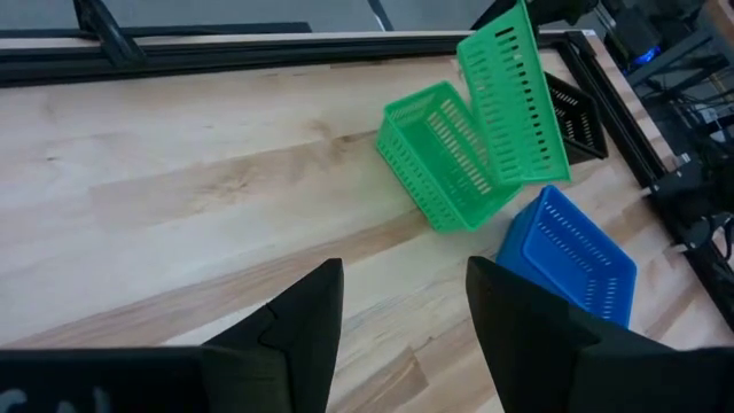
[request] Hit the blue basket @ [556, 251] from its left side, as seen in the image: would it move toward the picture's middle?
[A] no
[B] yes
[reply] [A]
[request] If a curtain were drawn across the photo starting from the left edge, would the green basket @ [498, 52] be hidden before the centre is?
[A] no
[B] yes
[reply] [A]
